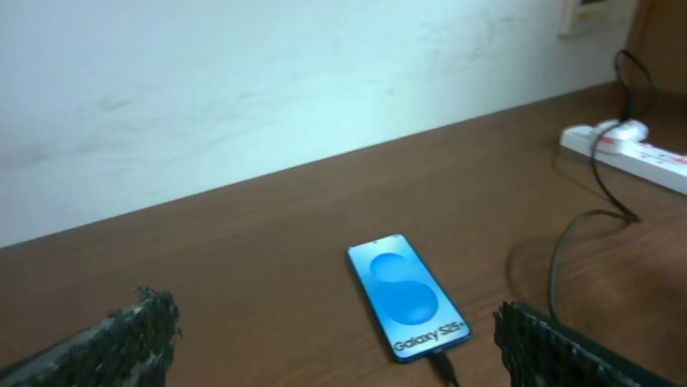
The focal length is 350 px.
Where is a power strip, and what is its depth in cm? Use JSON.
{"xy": [645, 160], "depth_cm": 49.6}
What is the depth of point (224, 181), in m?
0.612
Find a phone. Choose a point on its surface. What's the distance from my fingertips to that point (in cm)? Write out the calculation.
Where the fingertips would meet: pixel (340, 317), depth ~ 9.5 cm
Phone: pixel (425, 327), depth ~ 32.3 cm
Forward = object depth - fingertip depth = 32.3 - 9.5 = 22.8 cm
Right of the fingertips ~ 7.7 cm
Down from the fingertips ~ 9.0 cm
Straight-line distance = sqrt(forward**2 + right**2 + down**2) = sqrt(22.8**2 + 7.7**2 + 9.0**2) = 25.7 cm
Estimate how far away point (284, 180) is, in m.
0.613
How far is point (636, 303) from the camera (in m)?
0.331
